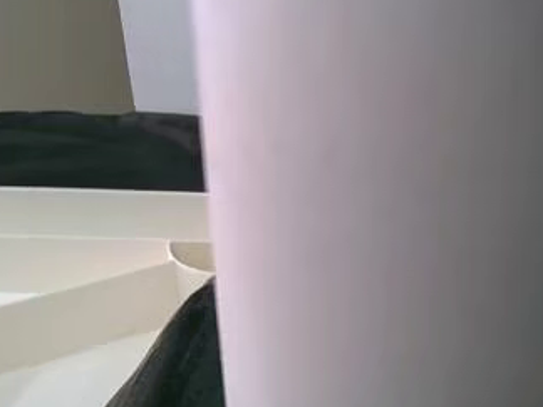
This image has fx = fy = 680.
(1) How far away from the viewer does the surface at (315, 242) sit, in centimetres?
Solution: 5.4 centimetres
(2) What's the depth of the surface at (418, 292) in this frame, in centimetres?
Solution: 5.0 centimetres
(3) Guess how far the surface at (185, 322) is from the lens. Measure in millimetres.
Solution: 78 millimetres
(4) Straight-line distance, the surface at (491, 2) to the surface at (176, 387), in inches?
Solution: 1.9 inches
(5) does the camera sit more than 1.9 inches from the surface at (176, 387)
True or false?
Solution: true
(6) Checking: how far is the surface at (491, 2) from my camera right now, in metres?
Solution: 0.042 metres
